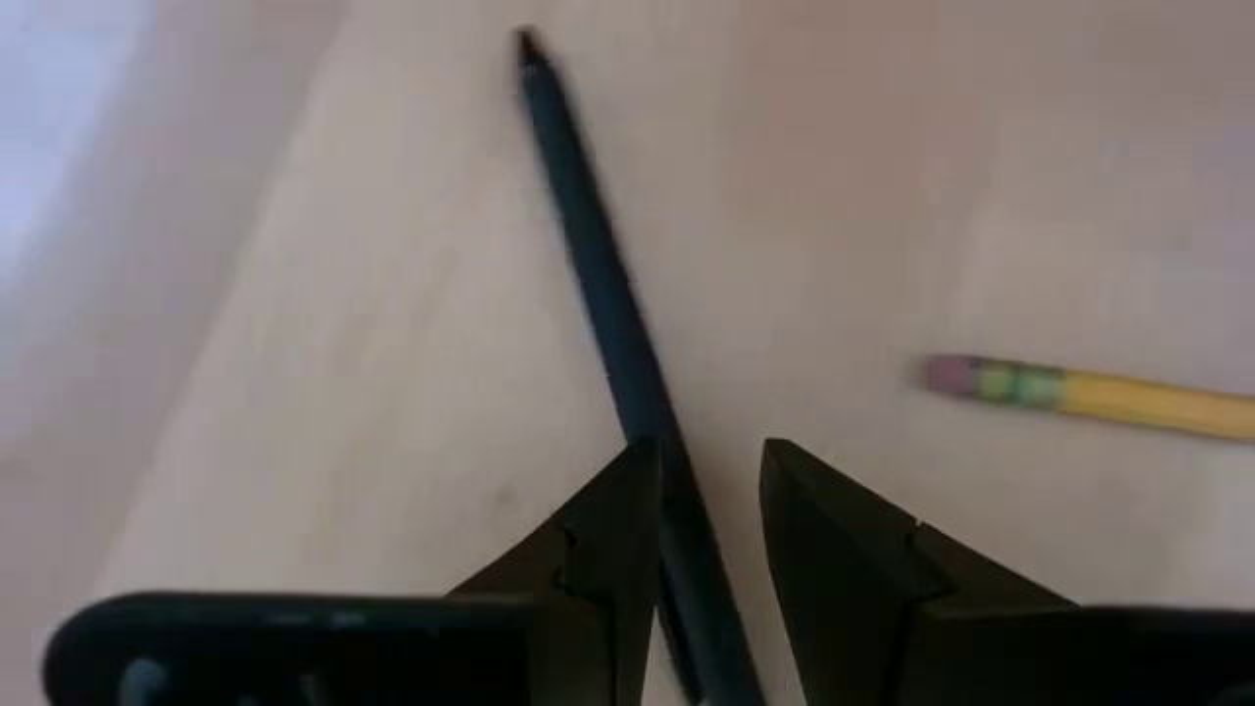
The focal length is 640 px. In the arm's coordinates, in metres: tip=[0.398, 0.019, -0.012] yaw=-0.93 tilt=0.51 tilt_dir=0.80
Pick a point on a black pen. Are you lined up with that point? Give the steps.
Black pen: at (610, 336)
Spot straight below the gripper: (692, 470)
Error right in the picture ~ -0.012 m
Error up in the picture ~ 0.022 m
Picture right, in the arm's axes = (cos(yaw), sin(yaw)) = (cos(-0.93), sin(-0.93)) = (0.598, -0.802)
Picture up, in the arm's axes = (-sin(yaw), cos(yaw)) = (0.802, 0.598)
Move = error right * picture right + error up * picture up = -0.012 * (0.598, -0.802) + 0.022 * (0.802, 0.598) = (0.010, 0.023) m
New position = tip + move = (0.398, 0.019) + (0.010, 0.023) = (0.408, 0.042) m
Length of the move = sqrt(0.010**2 + 0.023**2) = 0.025 m
Lined up (within 0.02 m)? 0.025 >= 0.02, so no
